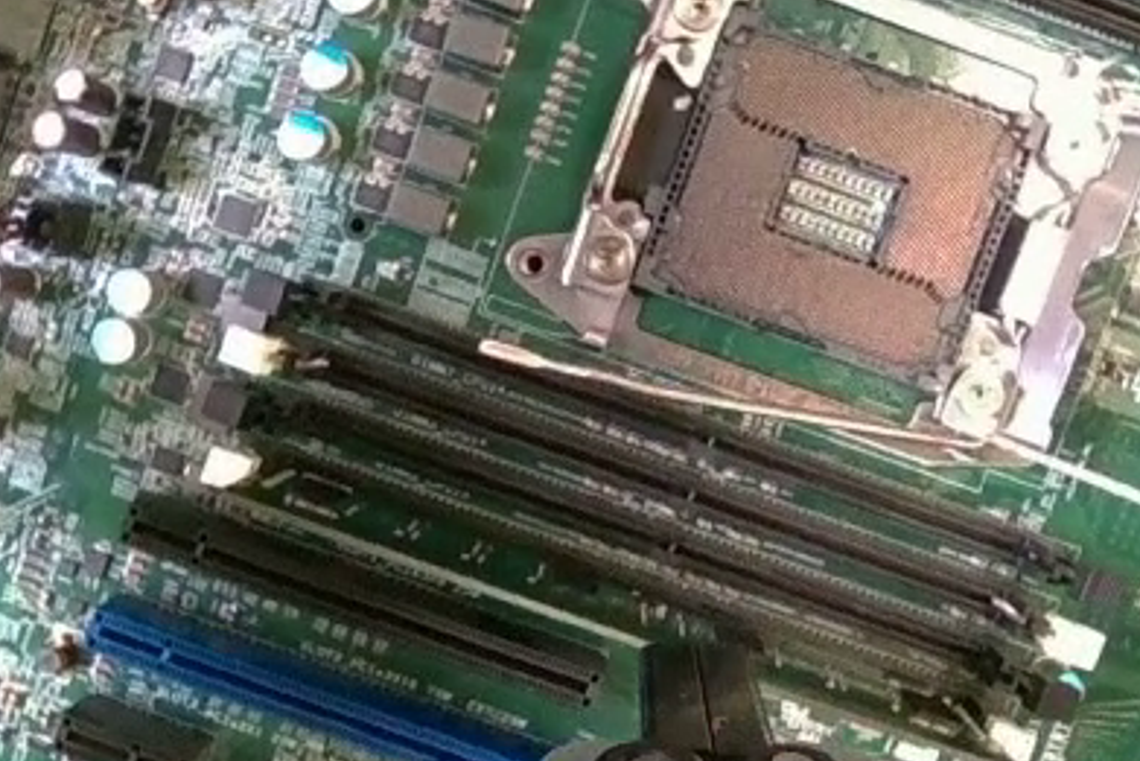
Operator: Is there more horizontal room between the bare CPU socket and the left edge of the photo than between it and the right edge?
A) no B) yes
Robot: B
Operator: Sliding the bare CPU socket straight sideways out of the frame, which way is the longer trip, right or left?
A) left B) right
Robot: A
